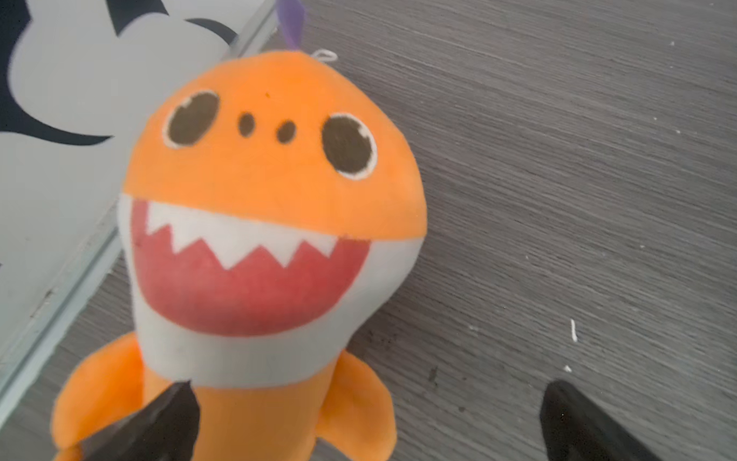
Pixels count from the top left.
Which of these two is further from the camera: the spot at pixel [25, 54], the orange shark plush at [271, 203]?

spot at pixel [25, 54]

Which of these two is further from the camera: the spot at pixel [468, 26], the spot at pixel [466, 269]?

spot at pixel [468, 26]

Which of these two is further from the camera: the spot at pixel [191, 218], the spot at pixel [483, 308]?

spot at pixel [483, 308]

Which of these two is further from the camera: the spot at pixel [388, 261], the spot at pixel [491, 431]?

spot at pixel [491, 431]

